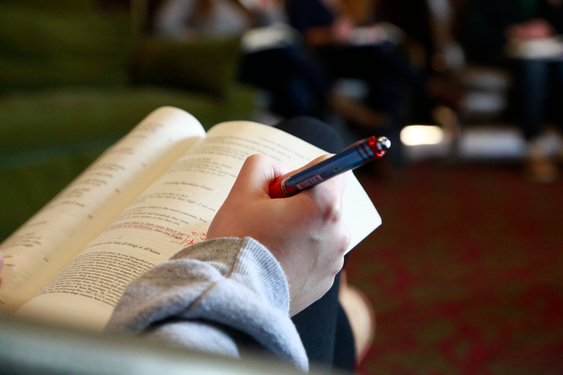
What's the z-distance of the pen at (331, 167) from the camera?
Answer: 44 centimeters
